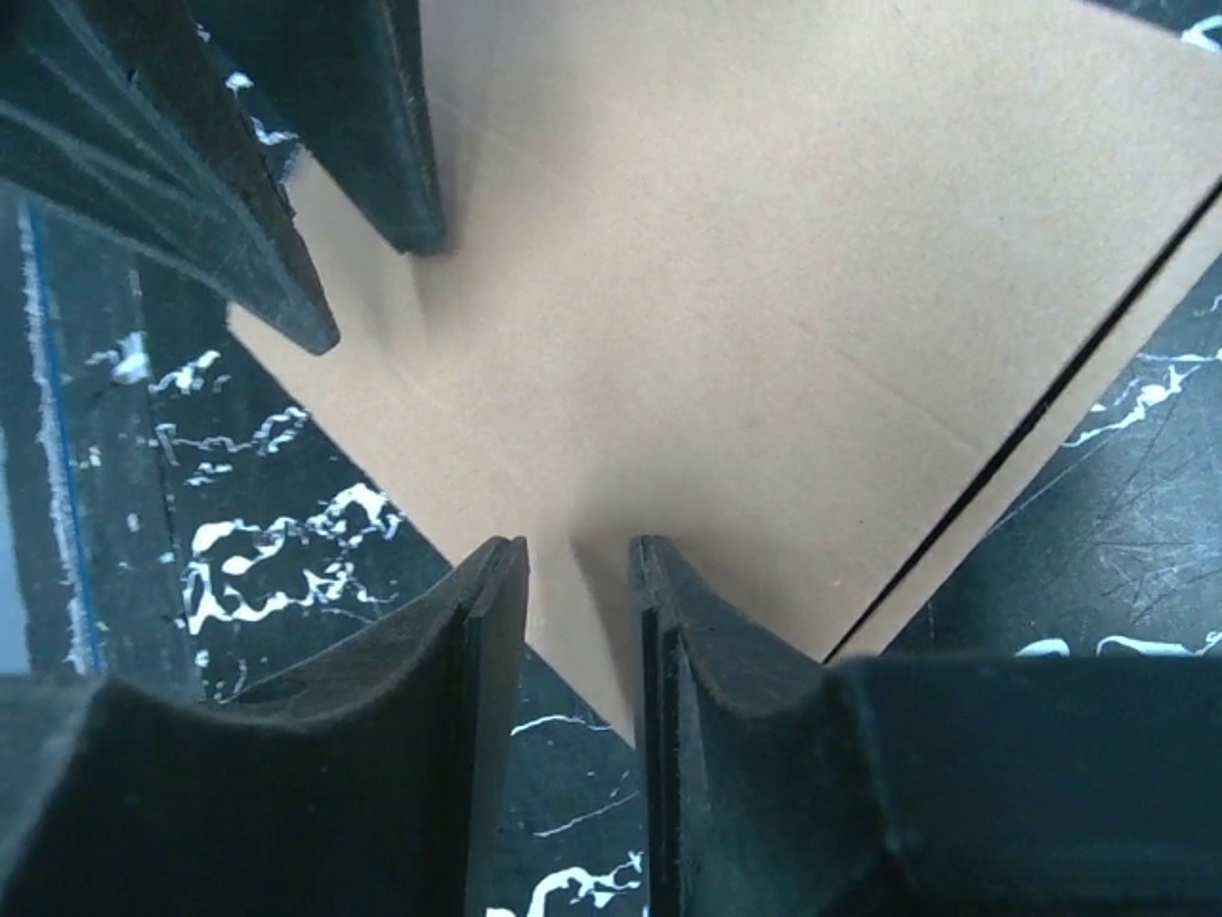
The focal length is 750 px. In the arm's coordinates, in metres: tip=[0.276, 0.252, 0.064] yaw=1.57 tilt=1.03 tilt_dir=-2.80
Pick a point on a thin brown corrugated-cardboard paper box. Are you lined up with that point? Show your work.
Thin brown corrugated-cardboard paper box: at (799, 272)
Going straight down, the gripper lands at: (612, 546)
Gap right in the image ≈ 0.042 m
Gap up in the image ≈ 0.054 m
Image right, in the arm's axes = (cos(yaw), sin(yaw)) = (cos(1.57), sin(1.57)) = (0.001, 1.000)
Image up, in the arm's axes = (-sin(yaw), cos(yaw)) = (-1.000, 0.001)
Move = gap right × image right + gap up × image up = 0.042 × (0.001, 1.000) + 0.054 × (-1.000, 0.001) = (-0.054, 0.042) m
Goal = tip + move = (0.276, 0.252) + (-0.054, 0.042) = (0.222, 0.294) m
Distance to move = √((-0.054)² + 0.042²) = 0.068 m
Lined up (within 0.02 m)? 0.068 ≥ 0.02, so no
